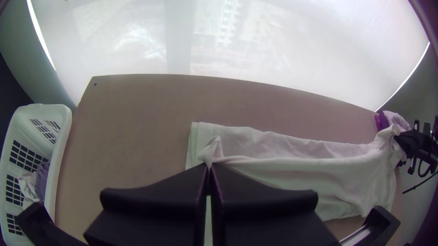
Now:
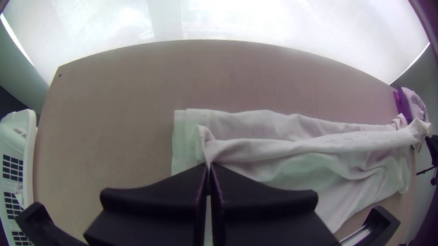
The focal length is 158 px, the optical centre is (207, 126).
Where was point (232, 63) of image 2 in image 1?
[229, 96]
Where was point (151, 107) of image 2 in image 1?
[175, 120]
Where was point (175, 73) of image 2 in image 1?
[192, 99]
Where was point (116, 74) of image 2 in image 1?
[149, 93]
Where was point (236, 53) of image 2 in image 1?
[233, 89]
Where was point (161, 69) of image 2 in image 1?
[182, 96]
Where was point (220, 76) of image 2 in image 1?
[221, 104]
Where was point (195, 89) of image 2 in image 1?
[204, 111]
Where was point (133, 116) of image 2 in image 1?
[162, 124]
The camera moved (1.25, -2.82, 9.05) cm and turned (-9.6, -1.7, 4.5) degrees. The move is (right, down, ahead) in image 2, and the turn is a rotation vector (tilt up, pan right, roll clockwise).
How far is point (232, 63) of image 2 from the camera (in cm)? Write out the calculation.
In image 1: (229, 96)
Lens distortion: small
Corrected for the turn = (229, 96) rotated by (9.6, 1.7, -4.5) degrees = (231, 65)
Parallax in y = 65 - 63 = 2 px, too small to triangulate
Depth ≈ 18.5 cm
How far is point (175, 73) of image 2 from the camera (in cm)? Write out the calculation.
In image 1: (192, 99)
Lens distortion: small
Corrected for the turn = (192, 99) rotated by (9.6, 1.7, -4.5) degrees = (193, 72)
Parallax in x = 193 - 175 = 18 px
Pixels from centre = 193 - 207 = -14 px
Depth = (focal length * move right - pixels from centre * move ahead) / parallax = (158 * 1.25 - (-14) * 9.05) / 18 = (197.5 - (-126.7)) / 18 = 324.2 / 18 = 18.0 cm
